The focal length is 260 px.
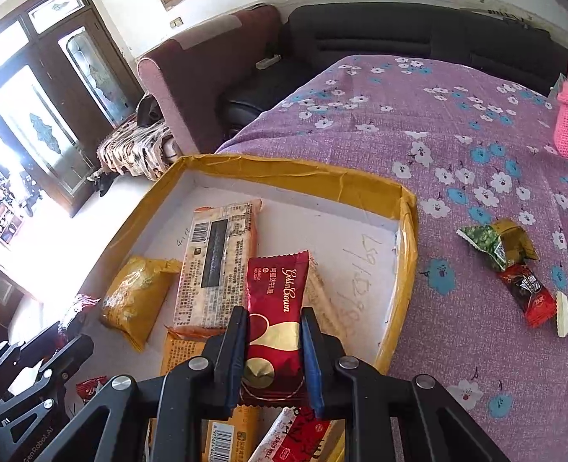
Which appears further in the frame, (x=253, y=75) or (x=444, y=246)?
(x=253, y=75)

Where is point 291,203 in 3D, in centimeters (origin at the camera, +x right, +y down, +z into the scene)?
(0.6, -2.4, 22.7)

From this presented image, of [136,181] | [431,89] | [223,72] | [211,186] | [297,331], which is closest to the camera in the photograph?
[297,331]

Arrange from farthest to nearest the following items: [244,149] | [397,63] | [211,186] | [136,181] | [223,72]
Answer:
[136,181]
[223,72]
[397,63]
[244,149]
[211,186]

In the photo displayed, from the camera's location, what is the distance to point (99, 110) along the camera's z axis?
2.149m

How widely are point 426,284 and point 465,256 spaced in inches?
1.69

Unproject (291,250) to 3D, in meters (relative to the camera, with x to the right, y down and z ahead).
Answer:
(0.006, 0.015, 0.200)

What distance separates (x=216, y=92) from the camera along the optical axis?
3.822ft

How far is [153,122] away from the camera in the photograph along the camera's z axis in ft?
5.570

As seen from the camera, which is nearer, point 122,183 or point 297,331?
point 297,331

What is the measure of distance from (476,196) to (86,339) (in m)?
0.348

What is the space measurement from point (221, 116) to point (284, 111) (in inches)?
41.09

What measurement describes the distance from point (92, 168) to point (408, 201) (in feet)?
10.473

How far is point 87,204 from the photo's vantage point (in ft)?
7.220

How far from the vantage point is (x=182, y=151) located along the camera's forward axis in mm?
1332

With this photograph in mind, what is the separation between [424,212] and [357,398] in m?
0.180

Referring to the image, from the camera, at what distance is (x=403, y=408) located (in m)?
0.060

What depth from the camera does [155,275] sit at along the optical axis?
18.2 cm

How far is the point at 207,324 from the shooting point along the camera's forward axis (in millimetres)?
154

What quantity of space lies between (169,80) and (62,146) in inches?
83.85

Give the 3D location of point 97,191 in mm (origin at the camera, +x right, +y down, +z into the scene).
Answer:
(-2055, -472, 2293)

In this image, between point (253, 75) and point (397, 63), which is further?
point (253, 75)

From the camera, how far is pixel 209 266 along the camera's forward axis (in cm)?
18.3
